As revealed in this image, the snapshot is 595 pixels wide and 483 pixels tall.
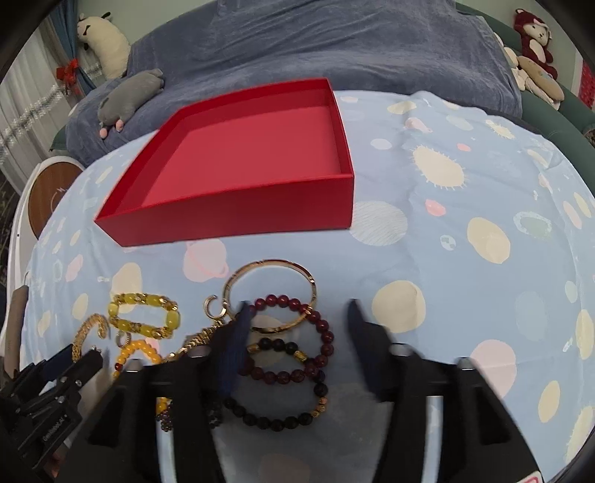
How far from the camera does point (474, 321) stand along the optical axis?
0.373 ft

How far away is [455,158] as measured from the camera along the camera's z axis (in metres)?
0.20

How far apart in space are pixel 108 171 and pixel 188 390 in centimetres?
51.6

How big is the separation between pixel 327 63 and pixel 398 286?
0.84 m

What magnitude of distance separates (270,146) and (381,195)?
0.14 meters

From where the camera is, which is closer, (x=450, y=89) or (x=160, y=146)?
(x=160, y=146)

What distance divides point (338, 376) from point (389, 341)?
48mm

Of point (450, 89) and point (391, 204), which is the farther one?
point (450, 89)

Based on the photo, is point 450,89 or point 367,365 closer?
point 367,365

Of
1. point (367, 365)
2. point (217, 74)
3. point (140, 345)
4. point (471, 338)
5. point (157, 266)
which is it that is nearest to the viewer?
point (367, 365)

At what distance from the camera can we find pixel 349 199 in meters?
0.14

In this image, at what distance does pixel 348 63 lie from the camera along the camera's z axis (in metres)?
0.61

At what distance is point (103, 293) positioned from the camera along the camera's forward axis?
171mm

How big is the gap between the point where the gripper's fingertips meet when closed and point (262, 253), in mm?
58

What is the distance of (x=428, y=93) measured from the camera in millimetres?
284

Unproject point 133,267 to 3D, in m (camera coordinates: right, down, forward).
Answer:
(-0.161, 0.017, 0.182)

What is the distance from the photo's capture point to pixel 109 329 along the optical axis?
0.487ft

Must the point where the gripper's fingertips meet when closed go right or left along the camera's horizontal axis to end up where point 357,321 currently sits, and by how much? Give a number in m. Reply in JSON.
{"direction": "right", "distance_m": 0.025}

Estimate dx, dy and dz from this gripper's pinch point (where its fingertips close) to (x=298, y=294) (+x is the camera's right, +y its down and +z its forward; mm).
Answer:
(-1, -8, 17)

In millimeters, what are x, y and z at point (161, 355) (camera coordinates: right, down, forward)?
(-100, 77, 134)

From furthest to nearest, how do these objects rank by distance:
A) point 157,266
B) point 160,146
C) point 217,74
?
point 217,74
point 160,146
point 157,266

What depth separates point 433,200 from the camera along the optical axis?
17.1 cm

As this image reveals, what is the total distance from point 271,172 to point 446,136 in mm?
229

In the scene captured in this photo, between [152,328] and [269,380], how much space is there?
0.10m

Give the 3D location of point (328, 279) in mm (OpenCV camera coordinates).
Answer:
(19, 19, 149)

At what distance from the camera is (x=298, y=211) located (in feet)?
0.50

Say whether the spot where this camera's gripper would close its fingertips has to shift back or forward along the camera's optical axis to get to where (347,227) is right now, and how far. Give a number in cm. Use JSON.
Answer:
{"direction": "forward", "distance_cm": 3.7}
